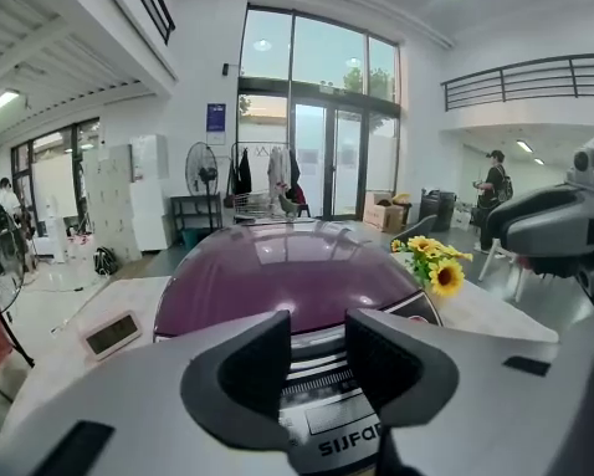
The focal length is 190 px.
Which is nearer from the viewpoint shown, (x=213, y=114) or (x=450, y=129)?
(x=213, y=114)

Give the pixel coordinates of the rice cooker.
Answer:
(277, 272)

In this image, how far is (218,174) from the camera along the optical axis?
109.04 inches

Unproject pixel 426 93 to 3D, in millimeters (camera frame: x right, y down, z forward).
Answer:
(2916, -3270, 2959)

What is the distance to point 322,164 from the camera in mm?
3392

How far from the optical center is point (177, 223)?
273.4cm

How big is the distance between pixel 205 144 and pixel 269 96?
1.37 meters

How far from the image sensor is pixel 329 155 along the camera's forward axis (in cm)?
334.7

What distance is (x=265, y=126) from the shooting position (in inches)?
114.02

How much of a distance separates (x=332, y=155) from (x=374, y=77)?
6.845ft

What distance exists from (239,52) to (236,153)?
1.72 m

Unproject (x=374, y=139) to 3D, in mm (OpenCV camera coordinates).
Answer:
(1627, -2080, 3446)

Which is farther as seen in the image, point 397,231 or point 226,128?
point 397,231

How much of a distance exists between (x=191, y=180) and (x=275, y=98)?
6.461ft

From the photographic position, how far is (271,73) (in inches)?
101.31

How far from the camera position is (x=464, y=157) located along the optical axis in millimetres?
3681

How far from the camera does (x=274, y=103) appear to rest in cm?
279.1
